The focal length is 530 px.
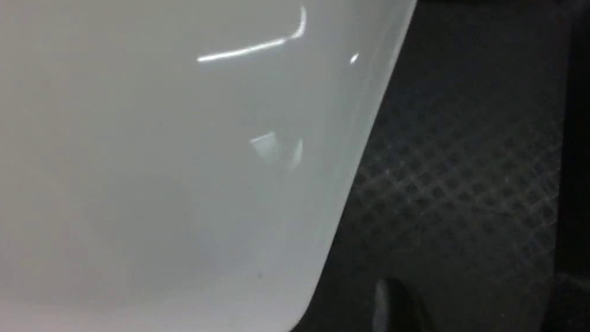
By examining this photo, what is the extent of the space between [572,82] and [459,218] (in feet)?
0.35

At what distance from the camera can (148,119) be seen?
1.063 ft

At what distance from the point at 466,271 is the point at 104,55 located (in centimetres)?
24.9

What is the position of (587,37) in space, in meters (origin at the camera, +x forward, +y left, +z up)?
(0.318, -0.172, 0.076)

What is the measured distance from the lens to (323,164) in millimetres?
332

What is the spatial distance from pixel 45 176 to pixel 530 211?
0.28m

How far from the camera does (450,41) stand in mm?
331

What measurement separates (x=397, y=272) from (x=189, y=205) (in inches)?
5.02

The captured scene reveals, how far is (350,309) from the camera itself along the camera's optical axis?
295 millimetres

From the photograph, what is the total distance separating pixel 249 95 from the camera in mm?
331

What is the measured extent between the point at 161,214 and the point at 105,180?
0.04 metres

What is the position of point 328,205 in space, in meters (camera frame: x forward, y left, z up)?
(0.319, -0.020, -0.024)

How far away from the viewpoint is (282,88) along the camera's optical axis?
33.4cm

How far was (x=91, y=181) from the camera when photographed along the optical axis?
31.6 centimetres

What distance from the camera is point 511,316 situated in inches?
11.44

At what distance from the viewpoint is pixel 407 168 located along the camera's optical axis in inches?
12.33

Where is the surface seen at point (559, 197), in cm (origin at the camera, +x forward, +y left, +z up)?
(30.5, -15.0, -1.8)

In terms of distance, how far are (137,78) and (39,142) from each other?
0.07 meters
